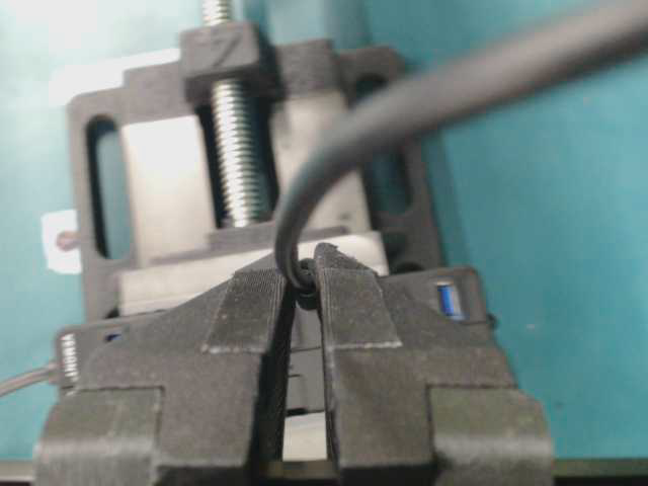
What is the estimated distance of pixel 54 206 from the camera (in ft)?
1.030

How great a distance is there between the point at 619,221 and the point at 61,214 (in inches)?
10.41

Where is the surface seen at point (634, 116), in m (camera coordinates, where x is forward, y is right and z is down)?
(0.319, 0.153, -0.064)

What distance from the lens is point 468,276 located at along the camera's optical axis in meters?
0.251

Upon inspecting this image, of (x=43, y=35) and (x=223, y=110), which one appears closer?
(x=223, y=110)

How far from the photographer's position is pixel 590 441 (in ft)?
0.961

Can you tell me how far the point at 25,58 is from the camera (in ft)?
1.071

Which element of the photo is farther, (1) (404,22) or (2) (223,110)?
(1) (404,22)

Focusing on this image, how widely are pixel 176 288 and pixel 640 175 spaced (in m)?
0.223

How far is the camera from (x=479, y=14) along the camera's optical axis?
1.077ft

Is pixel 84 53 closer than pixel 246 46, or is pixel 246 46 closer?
pixel 246 46

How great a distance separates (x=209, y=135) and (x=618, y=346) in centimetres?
21.0

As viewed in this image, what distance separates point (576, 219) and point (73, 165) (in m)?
0.239

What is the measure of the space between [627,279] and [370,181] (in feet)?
0.420

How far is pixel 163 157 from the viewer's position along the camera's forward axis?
28.5 cm

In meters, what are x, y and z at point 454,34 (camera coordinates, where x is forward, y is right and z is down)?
(0.327, 0.067, -0.107)

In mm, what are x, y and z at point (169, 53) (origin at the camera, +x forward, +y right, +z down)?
(327, -74, -98)

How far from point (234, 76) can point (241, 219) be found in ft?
0.206

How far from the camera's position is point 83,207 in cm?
30.5

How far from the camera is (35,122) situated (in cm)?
32.1

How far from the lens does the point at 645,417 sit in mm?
295
